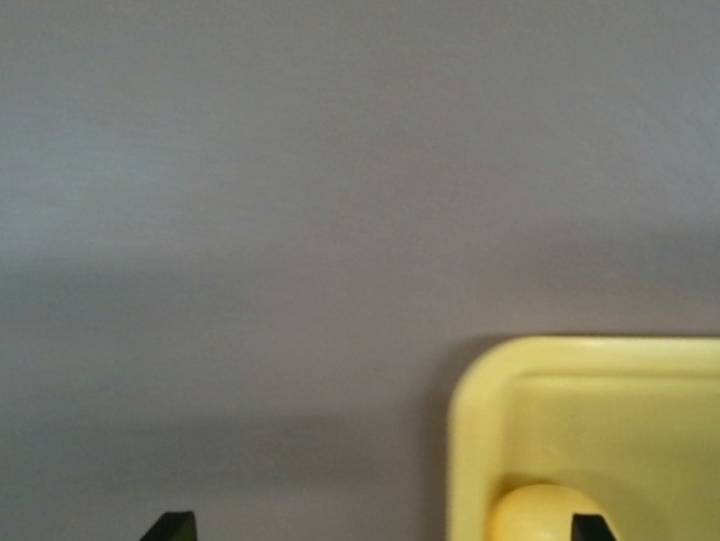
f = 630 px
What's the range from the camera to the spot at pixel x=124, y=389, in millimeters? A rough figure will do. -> 310 millimeters.
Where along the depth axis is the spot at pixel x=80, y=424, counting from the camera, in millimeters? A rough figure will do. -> 314 millimeters.
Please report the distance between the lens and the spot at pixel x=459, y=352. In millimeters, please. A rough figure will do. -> 287 millimeters.
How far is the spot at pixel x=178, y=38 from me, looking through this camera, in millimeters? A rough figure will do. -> 292 millimeters.
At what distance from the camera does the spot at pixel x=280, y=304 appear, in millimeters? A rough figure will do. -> 296 millimeters.
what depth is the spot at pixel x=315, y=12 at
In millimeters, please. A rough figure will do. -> 283 millimeters.
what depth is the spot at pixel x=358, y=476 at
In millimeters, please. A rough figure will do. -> 298 millimeters.
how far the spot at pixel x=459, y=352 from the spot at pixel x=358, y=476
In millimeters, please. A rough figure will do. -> 77 millimeters.
